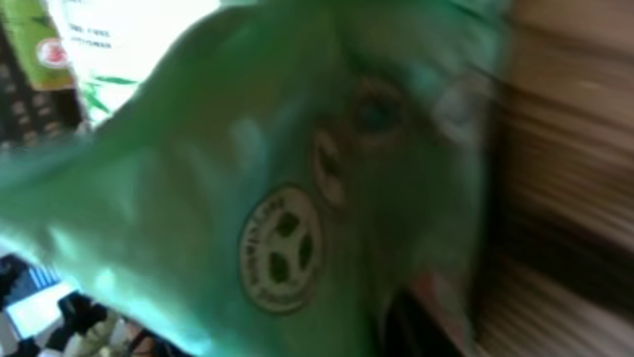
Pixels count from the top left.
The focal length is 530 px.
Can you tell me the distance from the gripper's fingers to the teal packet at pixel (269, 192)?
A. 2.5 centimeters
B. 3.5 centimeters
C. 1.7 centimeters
B
